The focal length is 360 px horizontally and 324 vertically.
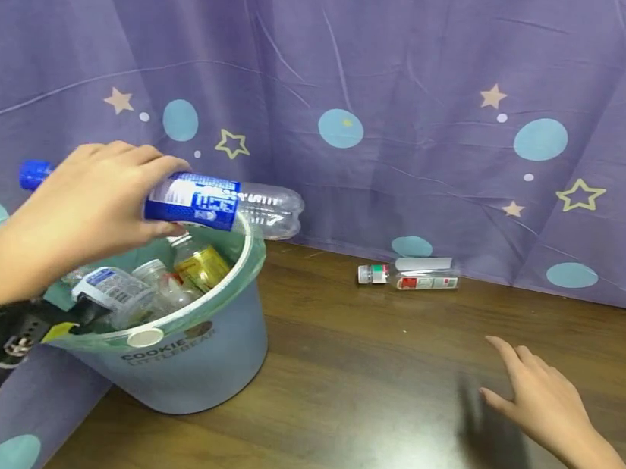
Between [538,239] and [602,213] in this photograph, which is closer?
[602,213]

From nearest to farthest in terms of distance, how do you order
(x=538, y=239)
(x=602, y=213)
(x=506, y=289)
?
(x=602, y=213), (x=538, y=239), (x=506, y=289)

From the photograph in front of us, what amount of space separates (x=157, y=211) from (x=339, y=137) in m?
0.325

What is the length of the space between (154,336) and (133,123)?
0.336m

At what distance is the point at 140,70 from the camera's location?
1.657 ft

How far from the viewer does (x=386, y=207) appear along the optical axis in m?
0.661

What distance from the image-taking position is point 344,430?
53.0cm

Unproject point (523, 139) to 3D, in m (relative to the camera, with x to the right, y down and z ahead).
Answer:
(0.311, -0.157, 0.483)

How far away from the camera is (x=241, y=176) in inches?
29.86

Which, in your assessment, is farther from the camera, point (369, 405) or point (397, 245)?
point (397, 245)

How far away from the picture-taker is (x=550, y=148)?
1.568ft

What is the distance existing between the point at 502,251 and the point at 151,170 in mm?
615

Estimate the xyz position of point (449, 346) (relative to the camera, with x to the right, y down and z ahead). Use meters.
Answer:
(0.241, 0.221, 0.610)

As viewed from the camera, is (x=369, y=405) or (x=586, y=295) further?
(x=586, y=295)

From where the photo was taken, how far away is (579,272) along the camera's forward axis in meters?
0.600

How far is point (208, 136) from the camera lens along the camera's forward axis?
66.9cm

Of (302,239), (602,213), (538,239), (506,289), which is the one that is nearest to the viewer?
(602,213)

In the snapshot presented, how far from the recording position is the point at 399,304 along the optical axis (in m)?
0.692

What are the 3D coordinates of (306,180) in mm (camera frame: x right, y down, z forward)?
(-10, -114, 679)

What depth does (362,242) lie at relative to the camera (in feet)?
2.488

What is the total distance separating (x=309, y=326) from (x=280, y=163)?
0.340 m

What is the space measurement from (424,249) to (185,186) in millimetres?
506

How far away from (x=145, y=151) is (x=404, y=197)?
43.1 cm
